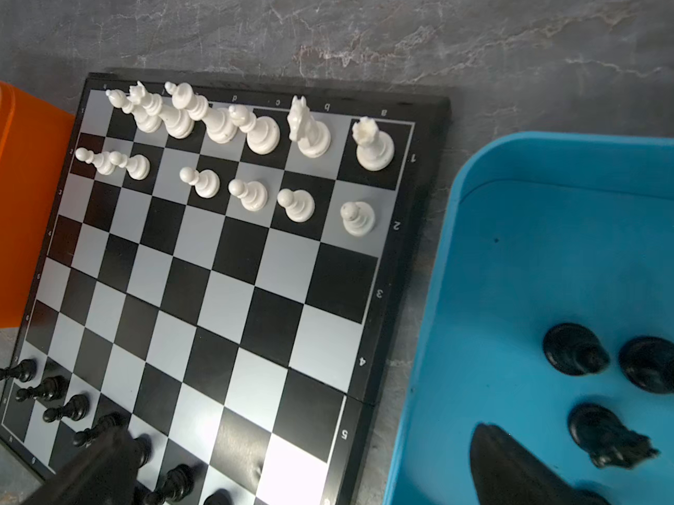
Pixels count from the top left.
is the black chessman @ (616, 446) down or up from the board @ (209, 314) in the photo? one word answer down
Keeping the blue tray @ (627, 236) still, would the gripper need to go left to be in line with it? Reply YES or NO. NO
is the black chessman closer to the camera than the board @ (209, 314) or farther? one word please closer
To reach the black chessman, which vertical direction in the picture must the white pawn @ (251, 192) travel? down
